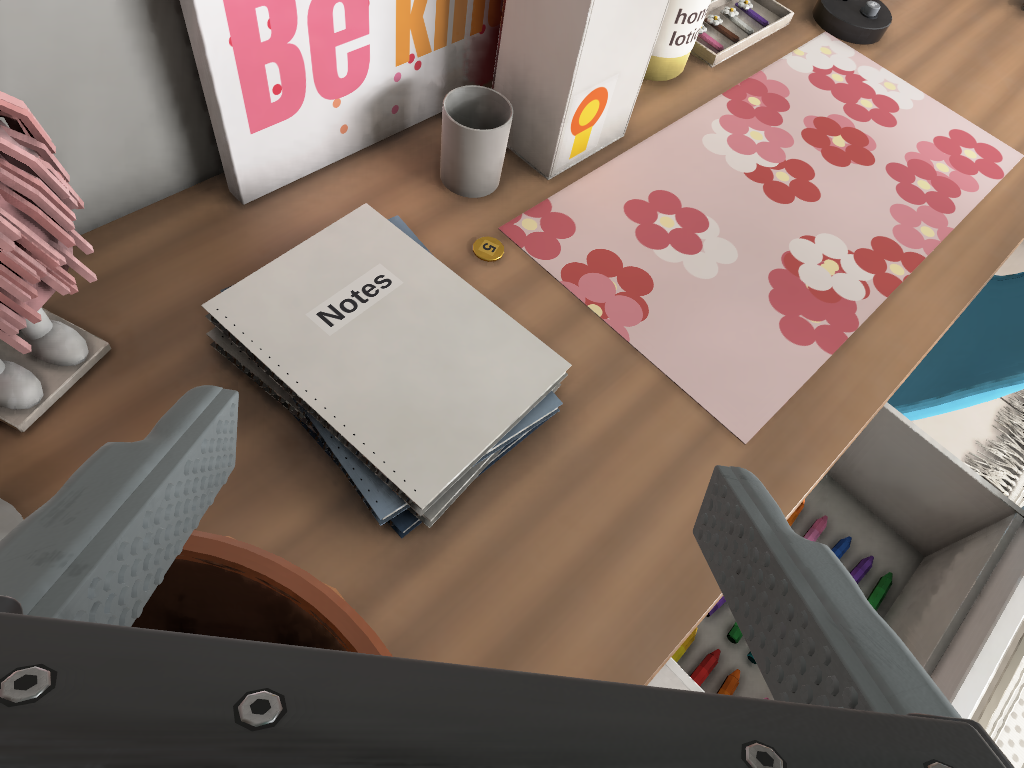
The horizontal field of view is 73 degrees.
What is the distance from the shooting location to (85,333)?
1.621 feet

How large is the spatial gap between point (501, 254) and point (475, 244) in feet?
0.080

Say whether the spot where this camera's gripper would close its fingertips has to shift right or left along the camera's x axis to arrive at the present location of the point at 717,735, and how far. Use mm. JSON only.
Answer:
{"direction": "right", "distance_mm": 29}

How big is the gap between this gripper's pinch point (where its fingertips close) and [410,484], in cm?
27.1

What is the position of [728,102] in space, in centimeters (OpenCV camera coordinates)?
(24.1, -31.3, 76.9)

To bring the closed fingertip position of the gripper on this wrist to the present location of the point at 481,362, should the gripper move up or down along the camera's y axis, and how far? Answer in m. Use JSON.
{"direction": "up", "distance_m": 0.034}

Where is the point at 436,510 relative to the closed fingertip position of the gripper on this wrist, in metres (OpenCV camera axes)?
(-0.041, 0.062, 0.280)

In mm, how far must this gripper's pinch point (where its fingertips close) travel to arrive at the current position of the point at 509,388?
309

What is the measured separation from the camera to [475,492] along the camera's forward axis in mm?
482

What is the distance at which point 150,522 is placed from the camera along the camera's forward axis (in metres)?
0.111

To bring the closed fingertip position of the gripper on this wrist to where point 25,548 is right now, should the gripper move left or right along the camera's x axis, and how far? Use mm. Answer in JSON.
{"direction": "left", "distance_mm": 59}

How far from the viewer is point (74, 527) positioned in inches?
3.97

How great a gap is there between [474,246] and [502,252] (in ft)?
0.081

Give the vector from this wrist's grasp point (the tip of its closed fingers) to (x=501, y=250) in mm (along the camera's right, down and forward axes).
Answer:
(-1, -135, 438)

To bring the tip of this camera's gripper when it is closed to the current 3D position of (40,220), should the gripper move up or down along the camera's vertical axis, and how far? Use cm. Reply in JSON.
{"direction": "up", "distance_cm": 10.3}

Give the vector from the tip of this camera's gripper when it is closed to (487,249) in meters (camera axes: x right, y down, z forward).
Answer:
(-0.014, -0.136, 0.436)

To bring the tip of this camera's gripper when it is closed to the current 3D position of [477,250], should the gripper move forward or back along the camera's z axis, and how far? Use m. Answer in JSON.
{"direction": "forward", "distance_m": 0.434}

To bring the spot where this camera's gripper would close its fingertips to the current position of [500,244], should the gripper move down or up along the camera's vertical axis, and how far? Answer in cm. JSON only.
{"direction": "up", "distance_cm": 14.1}

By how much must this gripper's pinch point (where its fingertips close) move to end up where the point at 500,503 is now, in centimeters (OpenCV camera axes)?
(0.0, 6.4, 31.7)

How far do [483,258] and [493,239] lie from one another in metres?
0.024
